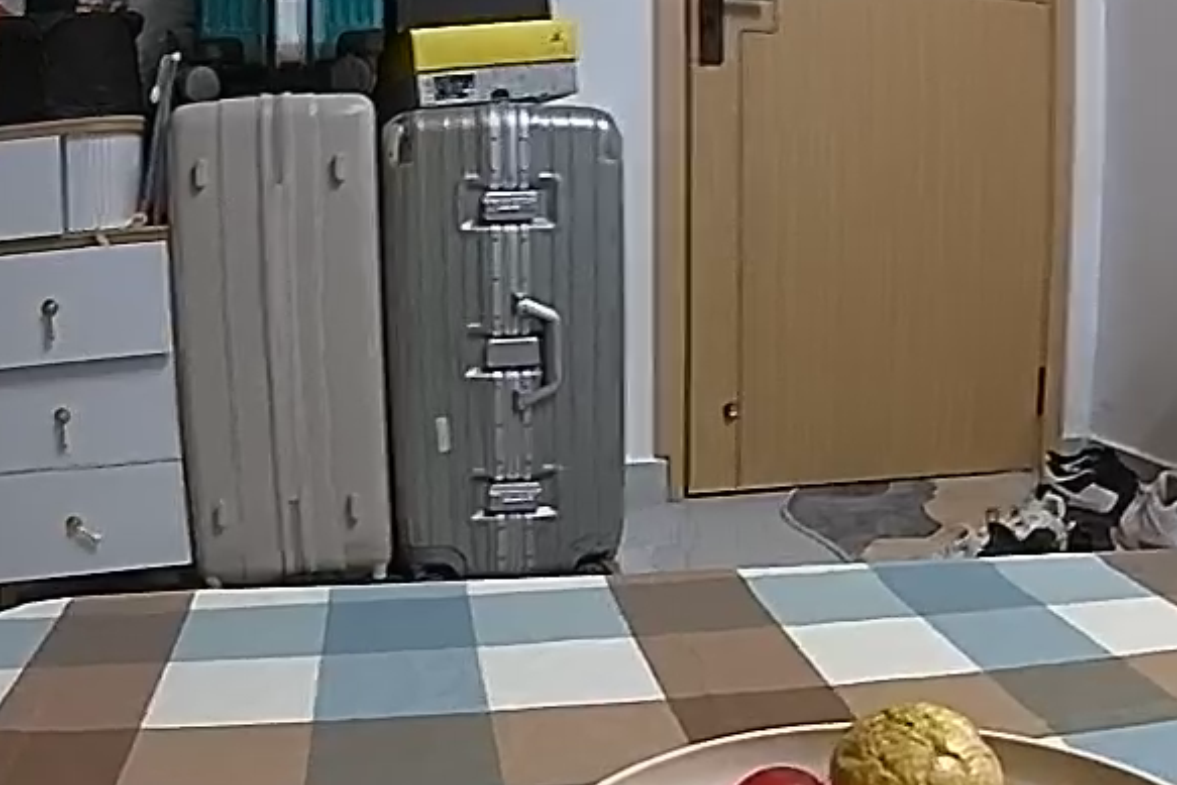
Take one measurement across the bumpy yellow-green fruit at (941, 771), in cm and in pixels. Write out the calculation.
Actual size ≈ 5.4 cm
Endpoints: (828, 767), (1004, 774)
Size in the image = √((1004 - 828)² + (774 - 767)²) = 176 px
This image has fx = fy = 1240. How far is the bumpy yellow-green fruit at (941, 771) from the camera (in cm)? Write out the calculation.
Distance from the camera = focal length · actual size / size in the image = 1240 · 5.4 / 176 = 38.0 cm
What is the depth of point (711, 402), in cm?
275.9
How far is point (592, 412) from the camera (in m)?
2.027
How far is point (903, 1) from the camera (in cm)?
257.9
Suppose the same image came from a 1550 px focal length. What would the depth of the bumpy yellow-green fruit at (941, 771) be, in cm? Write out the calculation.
Distance from the camera = focal length · actual size / size in the image = 1550 · 5.4 / 176 = 47.6 cm
